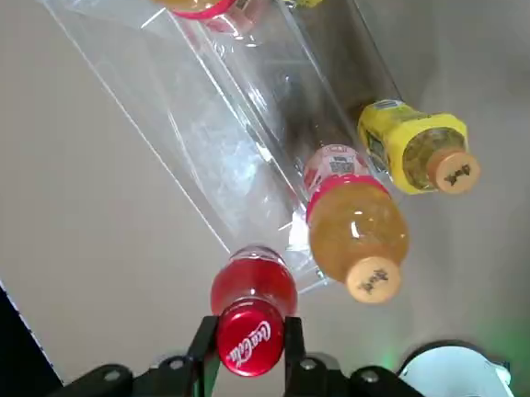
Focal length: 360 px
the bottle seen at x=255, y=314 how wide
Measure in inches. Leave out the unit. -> 1.6
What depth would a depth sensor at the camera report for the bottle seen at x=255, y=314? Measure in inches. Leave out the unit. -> 5.4
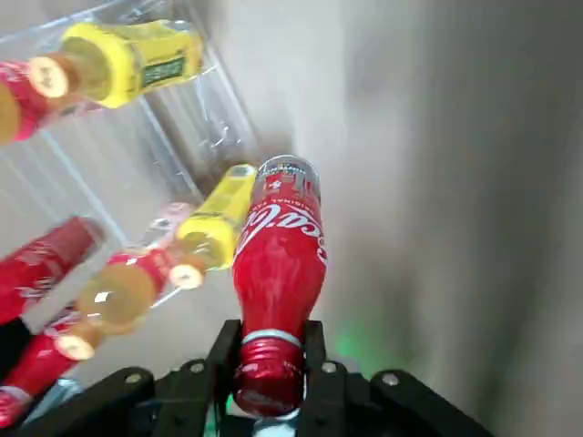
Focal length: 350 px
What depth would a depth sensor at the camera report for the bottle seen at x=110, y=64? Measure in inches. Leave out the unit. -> 11.4
